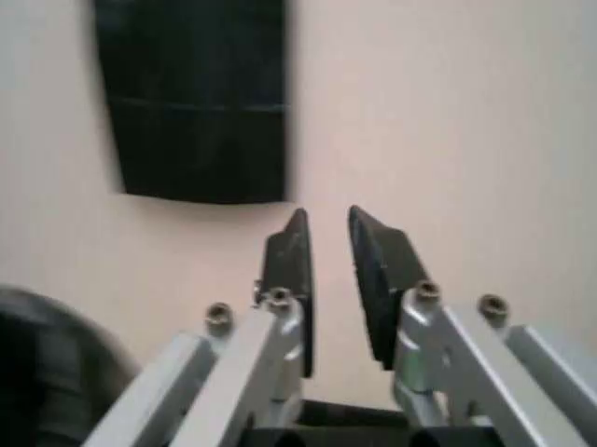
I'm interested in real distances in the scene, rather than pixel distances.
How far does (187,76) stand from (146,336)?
40.9 centimetres

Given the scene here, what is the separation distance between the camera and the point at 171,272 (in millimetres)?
569

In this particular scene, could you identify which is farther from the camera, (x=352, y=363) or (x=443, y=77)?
(x=352, y=363)

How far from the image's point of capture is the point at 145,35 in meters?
0.421

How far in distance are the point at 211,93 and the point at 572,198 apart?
580 mm

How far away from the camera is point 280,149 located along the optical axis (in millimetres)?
477

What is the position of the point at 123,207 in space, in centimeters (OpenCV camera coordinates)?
(-30.4, -2.3, 53.4)

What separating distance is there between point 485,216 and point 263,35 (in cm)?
41.4

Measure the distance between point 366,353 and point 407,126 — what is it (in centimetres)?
33.2

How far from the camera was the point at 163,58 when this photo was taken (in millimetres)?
429

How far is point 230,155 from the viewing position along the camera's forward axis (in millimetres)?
470

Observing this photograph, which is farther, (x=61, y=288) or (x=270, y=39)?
(x=61, y=288)

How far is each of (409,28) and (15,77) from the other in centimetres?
61.0

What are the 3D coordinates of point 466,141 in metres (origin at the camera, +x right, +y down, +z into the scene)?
(0.266, -0.097, 0.463)

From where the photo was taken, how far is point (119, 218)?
541 mm

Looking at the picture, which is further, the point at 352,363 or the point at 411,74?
the point at 352,363

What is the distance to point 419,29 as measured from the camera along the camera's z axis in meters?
0.422

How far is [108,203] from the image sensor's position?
0.534 metres

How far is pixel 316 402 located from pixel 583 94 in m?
0.605

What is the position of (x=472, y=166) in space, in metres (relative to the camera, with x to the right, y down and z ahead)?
(0.281, -0.069, 0.474)

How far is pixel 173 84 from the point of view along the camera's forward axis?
43.8 centimetres
